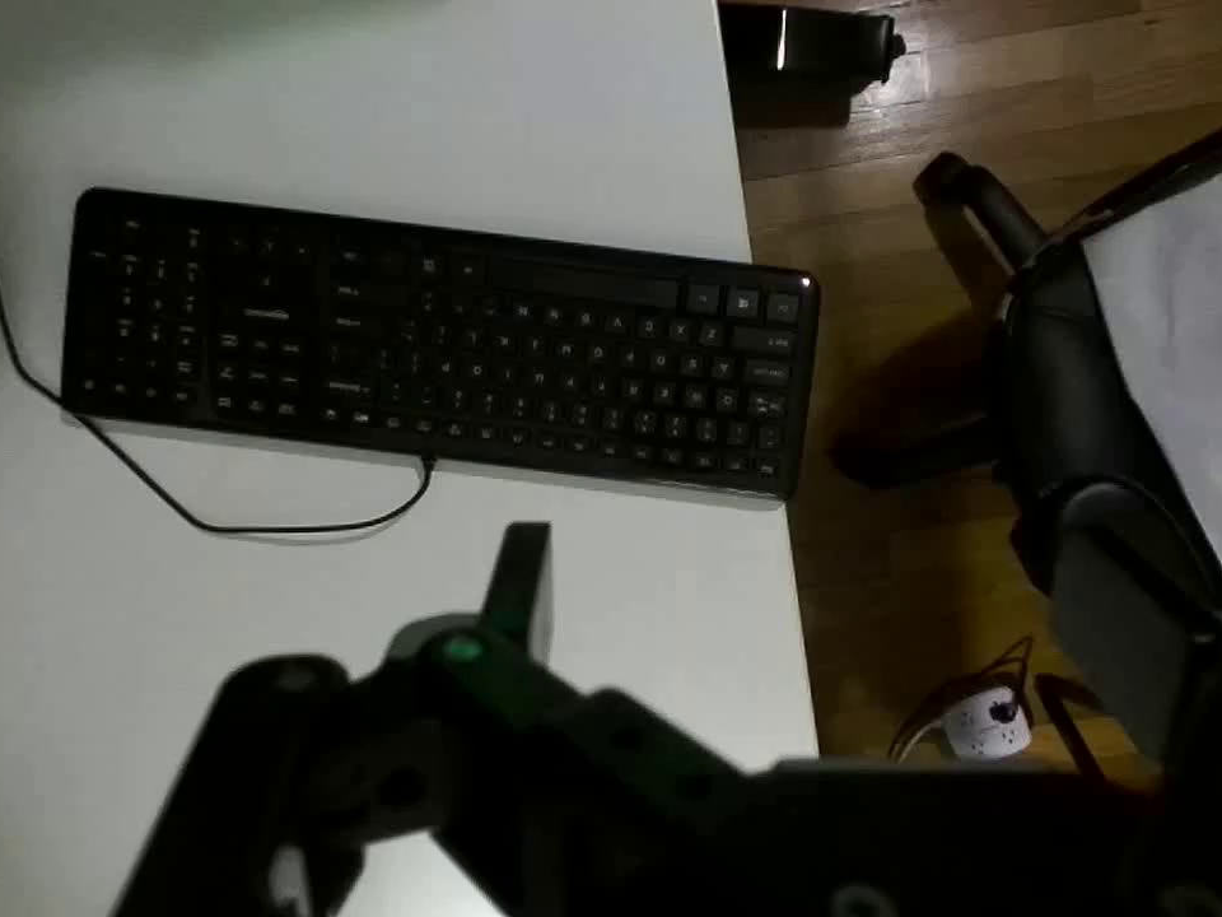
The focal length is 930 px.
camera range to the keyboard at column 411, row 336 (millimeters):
549
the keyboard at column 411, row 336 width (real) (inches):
5.2
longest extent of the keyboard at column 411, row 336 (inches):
17.4
